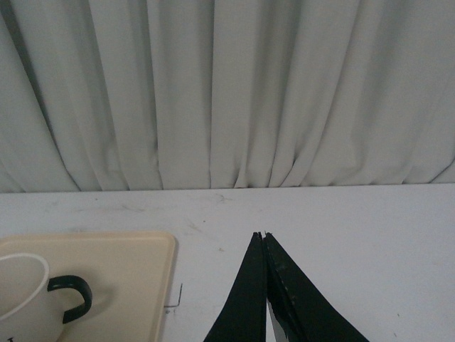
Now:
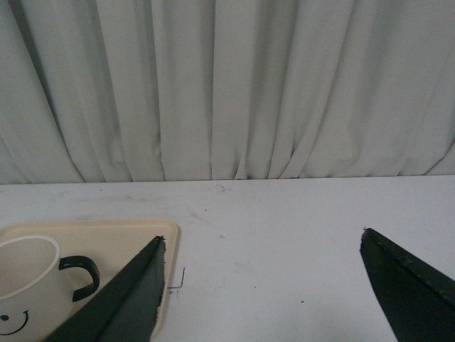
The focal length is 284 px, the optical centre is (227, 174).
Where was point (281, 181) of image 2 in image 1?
[283, 190]
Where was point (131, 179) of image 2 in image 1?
[128, 188]
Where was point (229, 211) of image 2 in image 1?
[229, 222]
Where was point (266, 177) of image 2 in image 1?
[267, 185]
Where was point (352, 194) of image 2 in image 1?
[356, 204]
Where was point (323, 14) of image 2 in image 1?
[327, 19]
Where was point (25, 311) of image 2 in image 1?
[10, 338]
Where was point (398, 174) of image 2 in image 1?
[403, 182]
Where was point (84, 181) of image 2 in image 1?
[79, 190]
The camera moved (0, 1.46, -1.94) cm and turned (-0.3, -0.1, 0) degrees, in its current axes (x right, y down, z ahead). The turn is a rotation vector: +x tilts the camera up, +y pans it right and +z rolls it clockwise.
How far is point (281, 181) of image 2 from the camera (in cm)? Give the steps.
Match in image 1: (283, 190)
Lens distortion: small
Corrected for the turn = (283, 190) rotated by (0.3, 0.1, 0) degrees = (283, 189)
Parallax in y = 189 - 181 = 8 px, too small to triangulate
Estimated depth: about 63.5 cm
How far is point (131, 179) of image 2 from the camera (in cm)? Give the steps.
Match in image 1: (128, 188)
Lens distortion: small
Corrected for the turn = (128, 188) rotated by (0.3, 0.1, 0) degrees = (129, 187)
Parallax in y = 187 - 179 = 8 px, too small to triangulate
Estimated depth: about 63.0 cm
